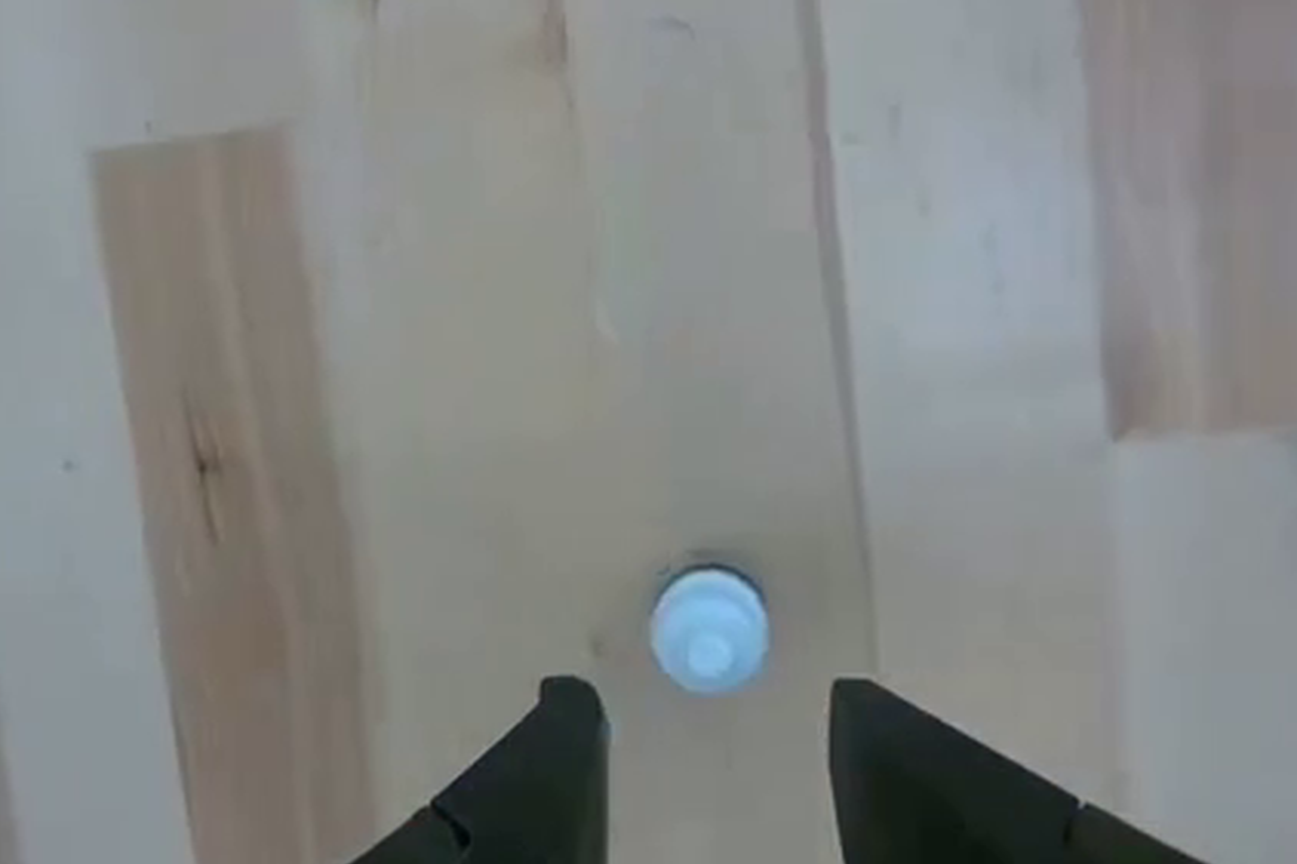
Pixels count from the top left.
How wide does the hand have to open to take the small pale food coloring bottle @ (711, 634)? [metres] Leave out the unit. 0.017
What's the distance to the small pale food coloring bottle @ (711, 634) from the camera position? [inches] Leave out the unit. 5.7
